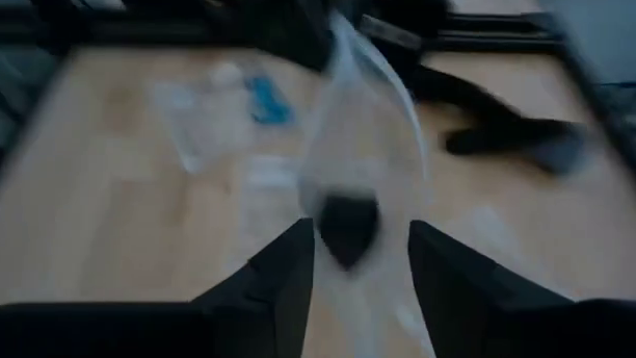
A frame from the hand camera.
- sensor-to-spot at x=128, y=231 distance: 34.3 cm
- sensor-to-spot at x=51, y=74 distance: 46.3 cm
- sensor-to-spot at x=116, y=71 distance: 46.9 cm
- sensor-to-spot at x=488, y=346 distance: 6.0 cm
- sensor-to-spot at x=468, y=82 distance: 42.1 cm
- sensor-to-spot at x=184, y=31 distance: 49.2 cm
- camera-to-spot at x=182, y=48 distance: 49.9 cm
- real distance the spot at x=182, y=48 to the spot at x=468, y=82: 40.5 cm
